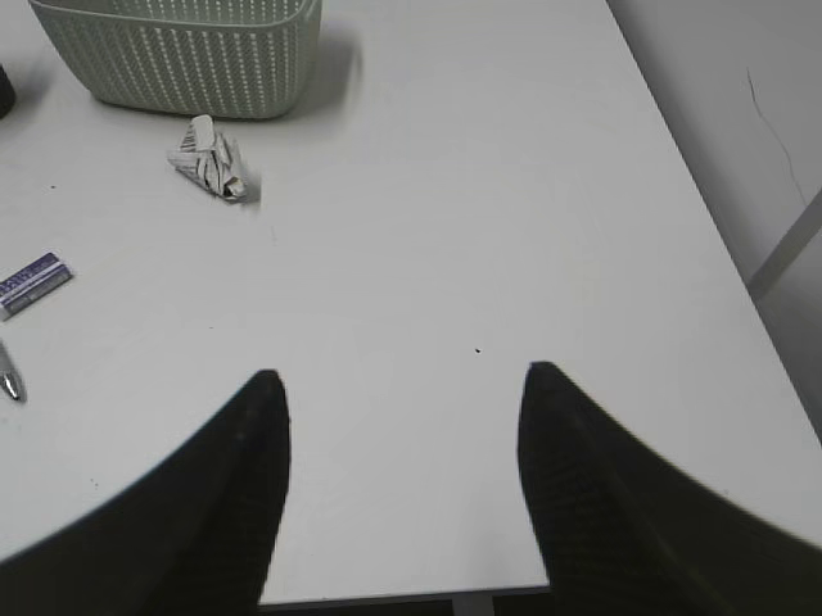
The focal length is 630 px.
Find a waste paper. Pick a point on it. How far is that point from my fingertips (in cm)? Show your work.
Where the fingertips would meet: at (408, 416), depth ≈ 12.1 cm
Waste paper: at (208, 159), depth ≈ 45.8 cm
Ahead = object depth − fingertip depth = 45.8 − 12.1 = 33.7 cm
Right of the fingertips ≈ -14.8 cm
Down from the fingertips ≈ -11.6 cm
Total distance = √(ahead² + right² + down²) = √(33.7² + (-14.8)² + (-11.6)²) = 38.6 cm
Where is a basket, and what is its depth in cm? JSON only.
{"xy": [194, 58], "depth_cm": 45.0}
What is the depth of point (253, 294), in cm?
40.1
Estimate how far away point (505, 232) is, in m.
0.440
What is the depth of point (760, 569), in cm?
6.1
